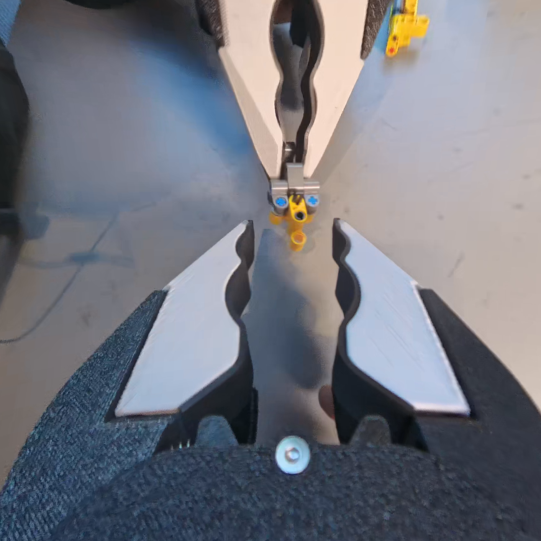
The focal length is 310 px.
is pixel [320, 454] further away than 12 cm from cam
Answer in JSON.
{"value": false}
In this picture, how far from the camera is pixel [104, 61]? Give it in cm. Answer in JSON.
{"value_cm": 23.3}
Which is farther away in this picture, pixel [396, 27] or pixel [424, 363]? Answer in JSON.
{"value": "pixel [396, 27]"}
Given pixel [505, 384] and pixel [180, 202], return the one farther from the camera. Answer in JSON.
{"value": "pixel [180, 202]"}
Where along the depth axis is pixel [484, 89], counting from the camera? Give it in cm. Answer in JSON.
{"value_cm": 17.8}
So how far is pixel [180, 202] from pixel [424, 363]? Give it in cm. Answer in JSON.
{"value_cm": 16.5}
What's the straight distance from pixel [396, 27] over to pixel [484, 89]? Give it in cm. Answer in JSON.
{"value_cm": 6.8}
